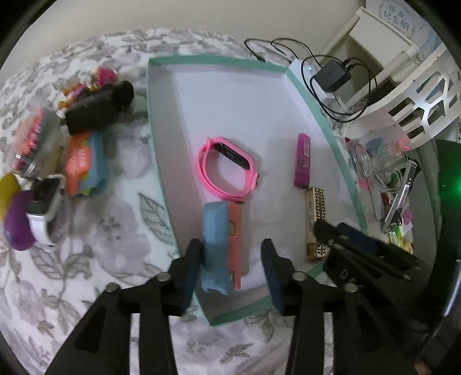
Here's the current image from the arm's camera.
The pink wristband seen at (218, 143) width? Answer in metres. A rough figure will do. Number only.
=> 0.06
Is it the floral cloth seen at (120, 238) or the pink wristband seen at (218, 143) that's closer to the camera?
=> floral cloth
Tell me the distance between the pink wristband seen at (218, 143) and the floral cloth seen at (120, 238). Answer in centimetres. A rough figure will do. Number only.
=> 12
